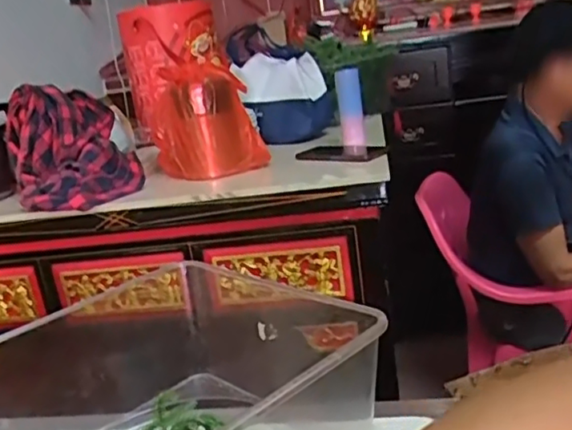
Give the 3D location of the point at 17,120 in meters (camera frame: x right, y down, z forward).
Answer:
(-0.499, -0.175, 1.129)

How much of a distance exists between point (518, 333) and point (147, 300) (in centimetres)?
89.8

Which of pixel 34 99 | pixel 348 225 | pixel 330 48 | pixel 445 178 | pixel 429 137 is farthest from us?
pixel 429 137

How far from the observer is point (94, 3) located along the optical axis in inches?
78.00

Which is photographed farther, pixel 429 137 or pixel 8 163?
pixel 429 137

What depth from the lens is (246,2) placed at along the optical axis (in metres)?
2.501

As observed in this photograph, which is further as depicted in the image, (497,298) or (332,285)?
(497,298)

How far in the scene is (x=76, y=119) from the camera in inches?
46.45

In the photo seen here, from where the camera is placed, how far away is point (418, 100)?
182.8 centimetres

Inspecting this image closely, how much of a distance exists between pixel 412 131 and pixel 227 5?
1.193 m

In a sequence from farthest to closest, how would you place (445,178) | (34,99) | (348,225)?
1. (445,178)
2. (34,99)
3. (348,225)

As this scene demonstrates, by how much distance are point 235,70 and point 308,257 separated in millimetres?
507

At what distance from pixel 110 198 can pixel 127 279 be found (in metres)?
0.160

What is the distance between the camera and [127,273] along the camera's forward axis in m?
1.095

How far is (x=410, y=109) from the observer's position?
1.825 m

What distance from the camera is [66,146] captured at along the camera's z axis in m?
1.144

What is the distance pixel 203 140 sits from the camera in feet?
3.443

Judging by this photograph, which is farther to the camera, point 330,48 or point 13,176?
point 330,48

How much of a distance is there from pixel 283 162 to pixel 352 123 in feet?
0.470

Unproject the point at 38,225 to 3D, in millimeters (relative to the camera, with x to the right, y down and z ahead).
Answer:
(-428, 19, 1053)

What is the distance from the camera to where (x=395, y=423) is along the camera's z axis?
23.19 inches

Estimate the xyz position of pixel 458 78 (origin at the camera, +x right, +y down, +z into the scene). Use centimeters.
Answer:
(48.8, -38.6, 171.9)

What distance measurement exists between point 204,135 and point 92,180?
0.688 ft
